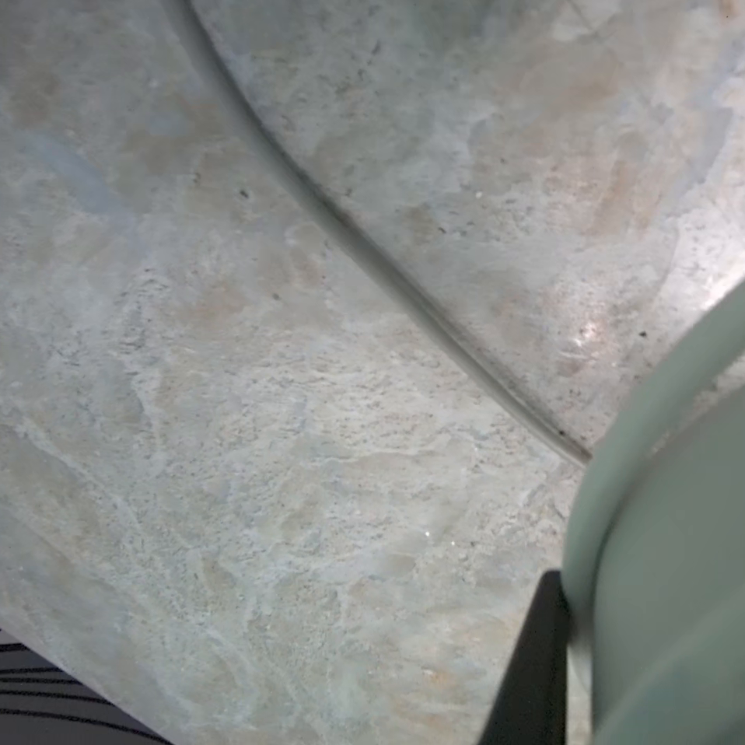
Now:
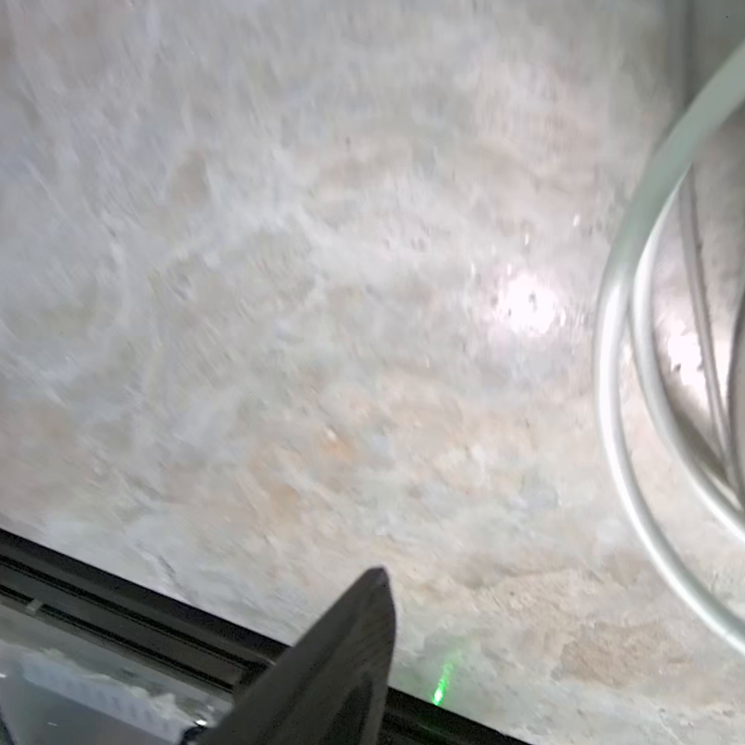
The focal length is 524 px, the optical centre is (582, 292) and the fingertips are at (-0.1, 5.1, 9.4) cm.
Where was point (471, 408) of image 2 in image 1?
[503, 613]
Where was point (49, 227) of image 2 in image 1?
[167, 639]
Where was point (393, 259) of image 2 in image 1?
[370, 552]
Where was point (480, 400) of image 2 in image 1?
[505, 605]
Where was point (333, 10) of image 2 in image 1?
[206, 438]
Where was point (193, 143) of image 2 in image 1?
[198, 553]
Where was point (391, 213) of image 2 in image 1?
[343, 528]
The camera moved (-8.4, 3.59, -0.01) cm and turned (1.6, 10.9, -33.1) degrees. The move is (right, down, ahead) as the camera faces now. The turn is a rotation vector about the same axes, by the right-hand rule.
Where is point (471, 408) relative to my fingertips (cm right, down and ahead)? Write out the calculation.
Same point in image 1: (503, 613)
Lens distortion: small
Without the rotation = (503, 613) rotated by (-1.6, -10.9, 33.1) degrees = (212, 525)
Parallax in x = 212 − 471 = -259 px
Pixels from centre = 212 − 582 = -370 px
Depth = (focal length × move right − pixels from centre × move ahead) ÷ parallax = (524 × (-8.4) − (-370) × (-0.01)) ÷ (-259) = (-4401.6 − 3.7) ÷ (-259) = -4405.3 ÷ (-259) = 17.0 cm
Right of the camera ≈ -3.6 cm
Down from the camera ≈ 3.5 cm
Offset = (right, down, depth) − fingertips = (-3.6, 3.5, 17.0) − (-0.1, 5.1, 9.4) = (-3.5, -1.6, 7.6) cm
Is that point where the fingertips would close? no
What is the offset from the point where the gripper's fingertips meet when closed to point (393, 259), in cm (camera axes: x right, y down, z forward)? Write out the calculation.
Same point in image 1: (370, 552)
Lens distortion: small
Without the rotation = (370, 552) rotated by (-1.6, -10.9, 33.1) degrees = (110, 393)
Parallax in x = 110 − 393 = -283 px
Pixels from centre = 110 − 582 = -472 px
Depth = (focal length × move right − pixels from centre × move ahead) ÷ parallax = (524 × (-8.4) − (-472) × (-0.01)) ÷ (-283) = (-4401.6 − 4.72) ÷ (-283) = -4406.32 ÷ (-283) = 15.6 cm
Right of the camera = (x − centre x) × depth ÷ focal length = (393 − 582) × 15.6 ÷ 524 = -5.6 cm
Down from the camera = (y − centre y) × depth ÷ focal length = (259 − 292) × 15.6 ÷ 524 = -1.0 cm
Offset = (right, down, depth) − fingertips = (-5.6, -1.0, 15.6) − (-0.1, 5.1, 9.4) = (-5.5, -6.1, 6.2) cm
Is that point where the fingertips would close? no
